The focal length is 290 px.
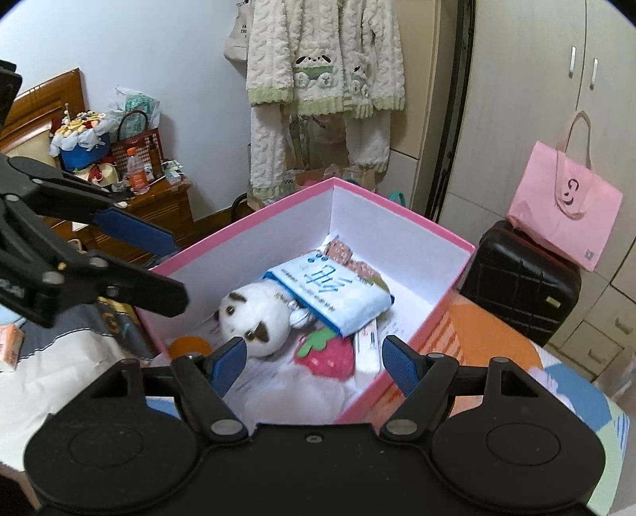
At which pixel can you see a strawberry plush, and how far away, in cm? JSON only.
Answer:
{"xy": [330, 353], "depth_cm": 27.1}

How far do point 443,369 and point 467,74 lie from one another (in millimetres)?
987

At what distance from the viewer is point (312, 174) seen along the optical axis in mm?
1176

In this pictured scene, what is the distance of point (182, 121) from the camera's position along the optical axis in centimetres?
112.6

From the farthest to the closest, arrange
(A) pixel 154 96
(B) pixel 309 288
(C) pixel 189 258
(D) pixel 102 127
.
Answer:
(A) pixel 154 96 → (D) pixel 102 127 → (B) pixel 309 288 → (C) pixel 189 258

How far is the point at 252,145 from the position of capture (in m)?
0.875

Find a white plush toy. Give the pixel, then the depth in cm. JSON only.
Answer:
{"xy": [254, 314], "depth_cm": 26.8}

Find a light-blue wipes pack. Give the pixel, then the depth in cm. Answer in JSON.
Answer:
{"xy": [330, 292], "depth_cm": 29.9}

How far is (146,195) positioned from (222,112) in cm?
62.5

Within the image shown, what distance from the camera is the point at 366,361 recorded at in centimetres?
26.0

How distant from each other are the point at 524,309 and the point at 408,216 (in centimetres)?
64.6

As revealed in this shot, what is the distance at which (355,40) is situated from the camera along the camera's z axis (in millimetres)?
715

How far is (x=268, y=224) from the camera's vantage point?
330 mm

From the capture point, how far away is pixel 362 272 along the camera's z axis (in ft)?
1.189

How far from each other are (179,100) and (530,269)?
1.476 m

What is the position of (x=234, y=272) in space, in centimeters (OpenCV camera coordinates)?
(-8.9, -0.4, 32.7)

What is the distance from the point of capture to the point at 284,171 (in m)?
0.957

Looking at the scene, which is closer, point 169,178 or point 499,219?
point 499,219

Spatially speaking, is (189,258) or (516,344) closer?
(189,258)

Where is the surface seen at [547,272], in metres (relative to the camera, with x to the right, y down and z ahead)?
(0.643, -0.008, 0.624)
